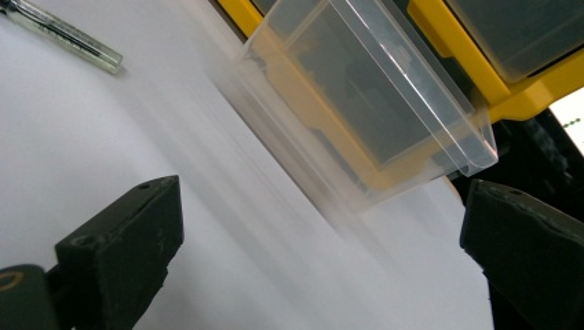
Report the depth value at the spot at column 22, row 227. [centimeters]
9.6 centimeters
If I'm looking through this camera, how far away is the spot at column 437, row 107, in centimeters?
12.0 centimeters
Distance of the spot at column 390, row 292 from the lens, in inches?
8.0 inches
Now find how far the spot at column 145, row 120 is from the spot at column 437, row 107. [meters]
0.131 meters
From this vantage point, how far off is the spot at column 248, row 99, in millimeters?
205 millimeters
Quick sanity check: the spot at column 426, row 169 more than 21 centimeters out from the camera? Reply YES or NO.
NO
